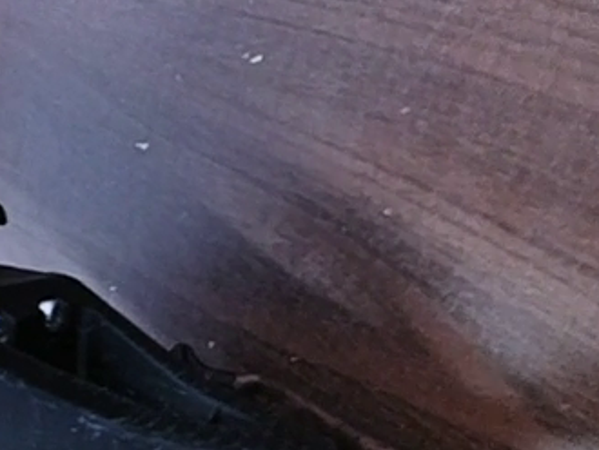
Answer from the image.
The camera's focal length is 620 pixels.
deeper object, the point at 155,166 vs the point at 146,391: The point at 155,166.
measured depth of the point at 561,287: 0.097 meters.
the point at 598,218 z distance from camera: 0.093 meters.
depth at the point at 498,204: 0.104 meters.
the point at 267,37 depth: 0.138 meters.
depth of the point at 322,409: 0.129 meters.
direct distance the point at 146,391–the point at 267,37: 0.083 meters.
